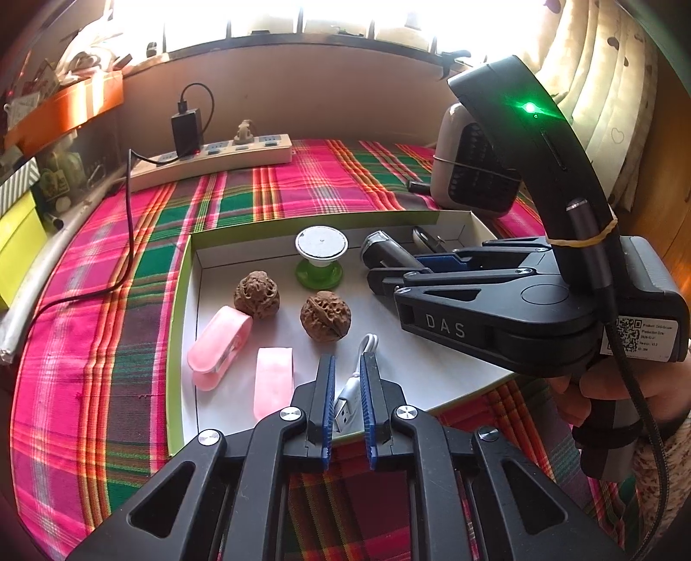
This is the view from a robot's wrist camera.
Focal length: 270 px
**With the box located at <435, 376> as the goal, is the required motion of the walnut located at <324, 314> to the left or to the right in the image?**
right

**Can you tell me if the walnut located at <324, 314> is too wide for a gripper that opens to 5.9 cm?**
no

